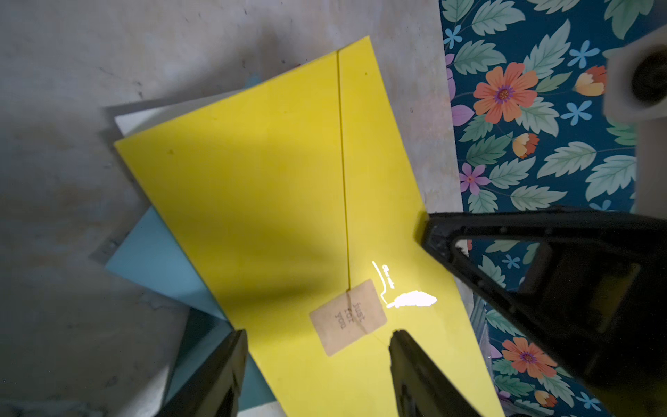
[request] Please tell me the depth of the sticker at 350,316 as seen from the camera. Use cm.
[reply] 11.8
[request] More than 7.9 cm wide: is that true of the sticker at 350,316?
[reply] No
